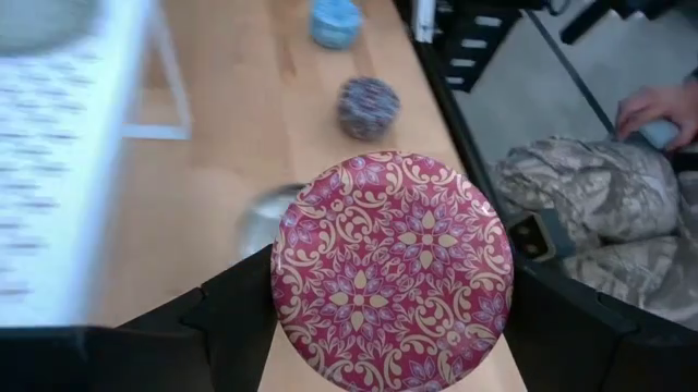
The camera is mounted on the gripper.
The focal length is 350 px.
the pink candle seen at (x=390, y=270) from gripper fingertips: 1.0 in.
